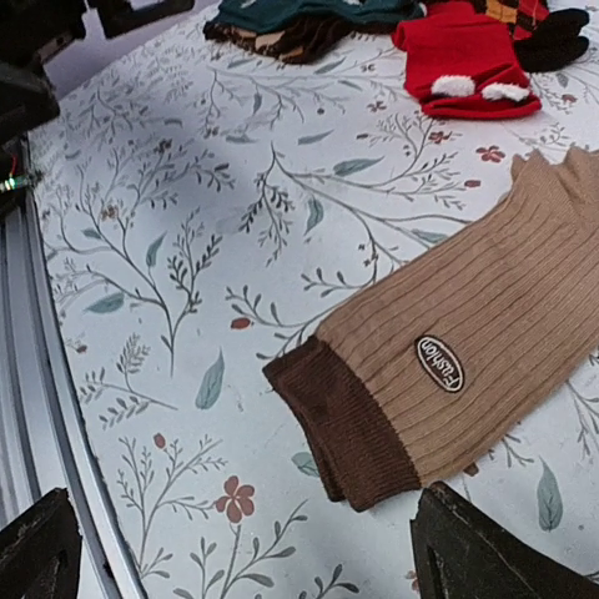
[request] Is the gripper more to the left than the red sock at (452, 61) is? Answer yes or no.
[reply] Yes
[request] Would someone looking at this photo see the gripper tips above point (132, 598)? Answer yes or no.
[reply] Yes.
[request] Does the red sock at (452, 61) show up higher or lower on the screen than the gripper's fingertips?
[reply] In the shot, the red sock at (452, 61) appears higher than the gripper's fingertips.
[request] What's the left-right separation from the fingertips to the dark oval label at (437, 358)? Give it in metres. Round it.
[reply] That's 0.08 m right.
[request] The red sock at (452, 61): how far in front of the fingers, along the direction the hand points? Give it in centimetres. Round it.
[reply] That'd be 24 cm.
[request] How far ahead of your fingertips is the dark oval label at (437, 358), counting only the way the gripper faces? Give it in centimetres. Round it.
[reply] Roughly 7 cm ahead of the tips.
